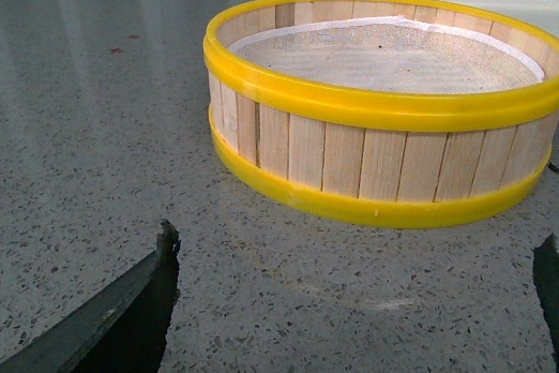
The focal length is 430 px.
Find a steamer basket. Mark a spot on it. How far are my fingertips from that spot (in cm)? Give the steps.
Where the fingertips would meet: at (350, 260), depth: about 10.2 cm
Steamer basket: at (338, 152), depth: about 18.8 cm
Forward = object depth - fingertip depth = 18.8 - 10.2 = 8.6 cm
Right of the fingertips: about 0.2 cm
Down from the fingertips: about -2.9 cm
Distance = sqrt(forward^2 + right^2 + down^2) = sqrt(8.6^2 + 0.2^2 + (-2.9)^2) = 9.1 cm
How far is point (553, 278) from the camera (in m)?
0.09
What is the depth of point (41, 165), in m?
0.23
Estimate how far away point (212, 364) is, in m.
0.14
